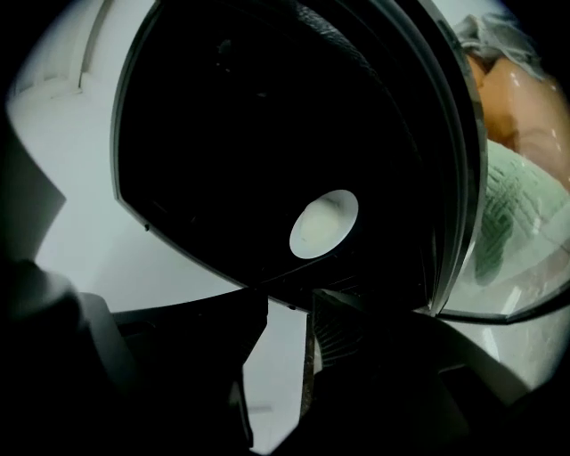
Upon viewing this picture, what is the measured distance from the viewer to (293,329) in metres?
0.519

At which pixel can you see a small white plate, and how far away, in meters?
(324, 222), 0.214 meters

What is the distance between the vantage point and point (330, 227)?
20.9 centimetres

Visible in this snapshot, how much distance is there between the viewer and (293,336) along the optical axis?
50.0 cm

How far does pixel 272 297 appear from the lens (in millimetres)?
317

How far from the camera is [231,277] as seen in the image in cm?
27.3

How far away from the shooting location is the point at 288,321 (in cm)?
53.2

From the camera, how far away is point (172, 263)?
1.413 ft
